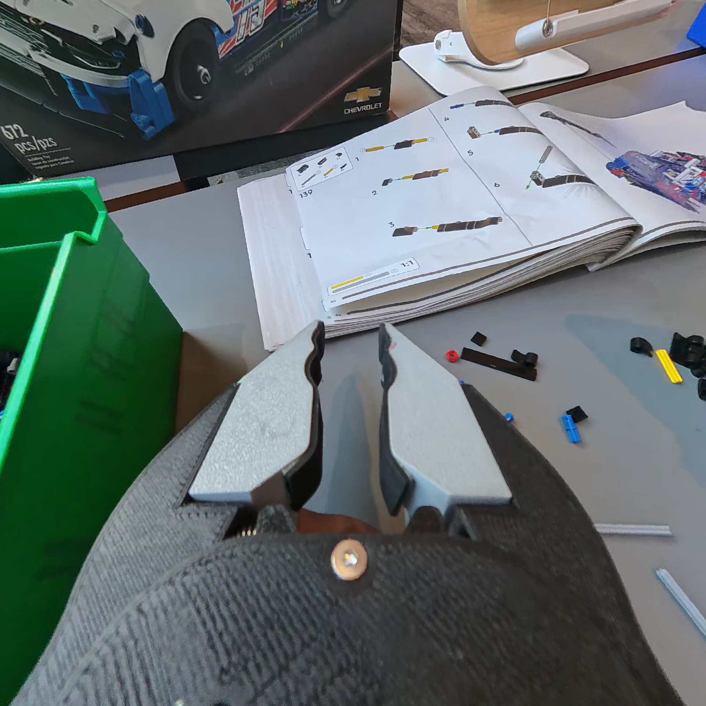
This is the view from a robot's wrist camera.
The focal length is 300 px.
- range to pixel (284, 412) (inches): 3.3
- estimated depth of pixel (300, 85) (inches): 12.1
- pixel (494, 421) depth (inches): 3.2
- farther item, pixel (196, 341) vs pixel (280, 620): pixel (196, 341)
